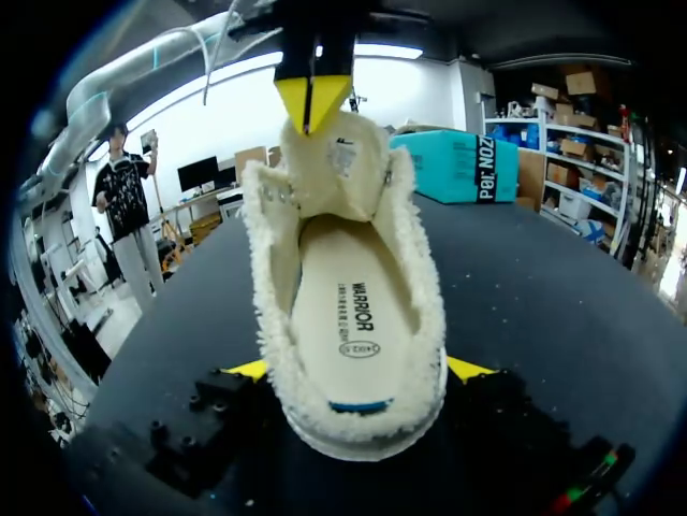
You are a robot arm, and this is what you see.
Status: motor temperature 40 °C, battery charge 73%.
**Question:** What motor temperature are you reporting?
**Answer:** 40 °C

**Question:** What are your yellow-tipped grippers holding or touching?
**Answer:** A fuzzy cream shoe

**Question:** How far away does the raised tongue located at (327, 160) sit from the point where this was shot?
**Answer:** Approximately 12.3 cm.

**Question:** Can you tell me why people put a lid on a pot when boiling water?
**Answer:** A lid traps heat, so the water boils sooner and uses less energy.

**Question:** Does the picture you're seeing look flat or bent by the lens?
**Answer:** Bent, with fisheye distortion

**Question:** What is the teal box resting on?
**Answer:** The dark tabletop

